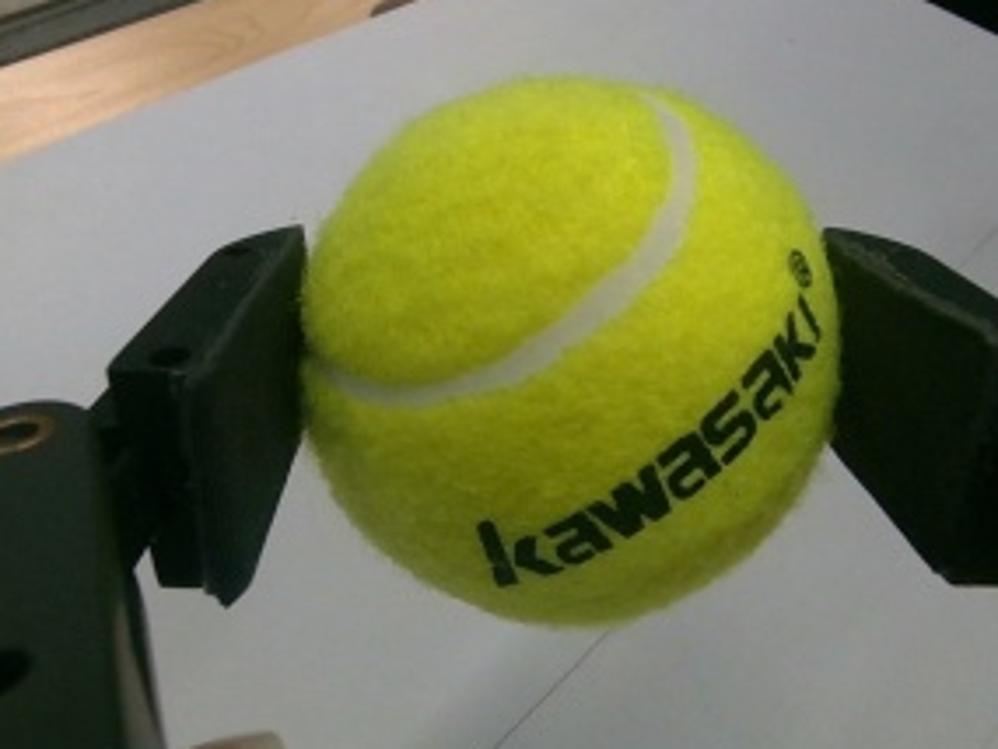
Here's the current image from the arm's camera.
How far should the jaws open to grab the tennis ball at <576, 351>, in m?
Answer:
It measures about 0.065 meters.
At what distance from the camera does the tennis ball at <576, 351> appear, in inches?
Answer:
Around 3.2 inches.
